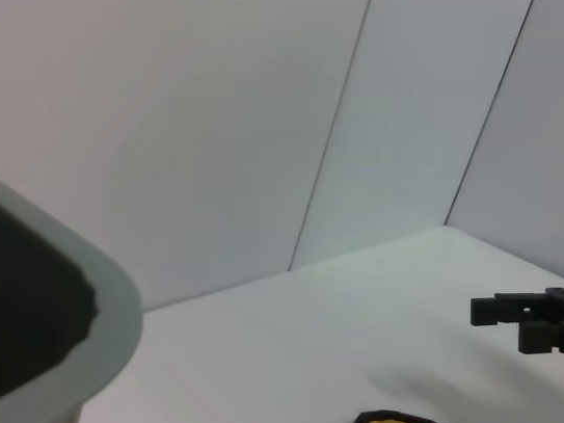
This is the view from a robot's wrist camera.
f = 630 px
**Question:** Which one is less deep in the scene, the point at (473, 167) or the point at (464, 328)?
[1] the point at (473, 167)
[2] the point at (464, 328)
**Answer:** 2

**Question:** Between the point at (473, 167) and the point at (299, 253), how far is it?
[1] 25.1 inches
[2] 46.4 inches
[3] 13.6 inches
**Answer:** 3

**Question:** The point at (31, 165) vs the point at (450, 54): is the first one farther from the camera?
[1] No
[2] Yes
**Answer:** 1

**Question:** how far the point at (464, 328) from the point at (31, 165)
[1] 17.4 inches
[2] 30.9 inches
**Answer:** 1

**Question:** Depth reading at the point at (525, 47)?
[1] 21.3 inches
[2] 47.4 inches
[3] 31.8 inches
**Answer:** 3

